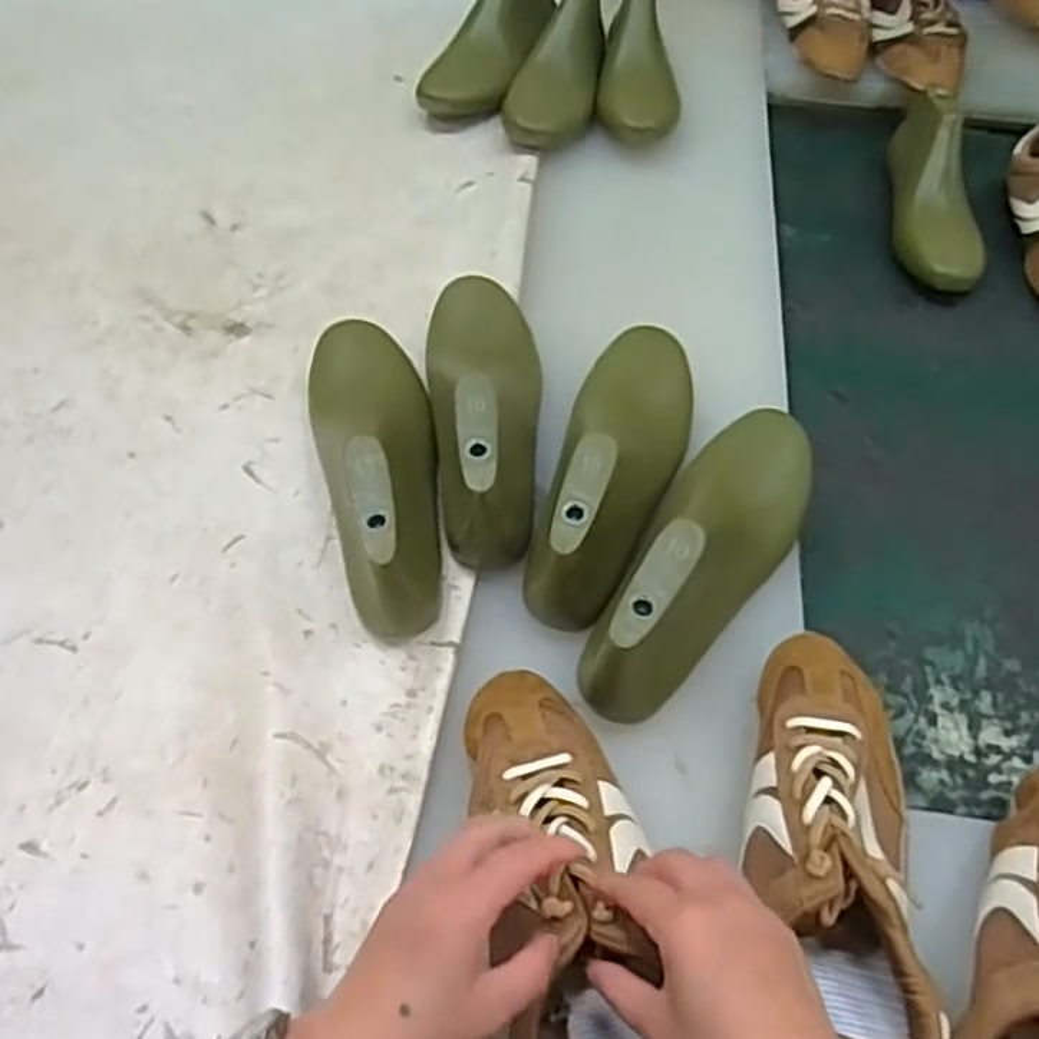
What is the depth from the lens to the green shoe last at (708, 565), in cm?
57.5
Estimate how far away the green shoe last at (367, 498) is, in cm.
62.4
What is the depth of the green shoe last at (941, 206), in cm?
90.5
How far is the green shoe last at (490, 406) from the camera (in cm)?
64.3
